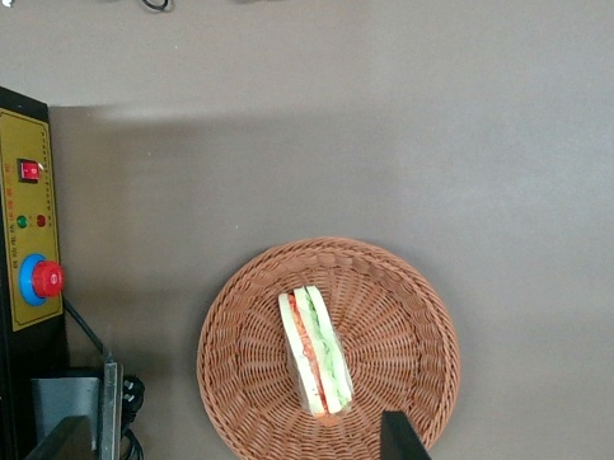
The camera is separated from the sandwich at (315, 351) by 20 inches.
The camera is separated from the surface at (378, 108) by 23 inches.
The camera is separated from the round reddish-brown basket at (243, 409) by 23 inches.
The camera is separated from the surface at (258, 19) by 23 inches.
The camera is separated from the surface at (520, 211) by 23 inches.
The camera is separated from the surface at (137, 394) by 23 inches.
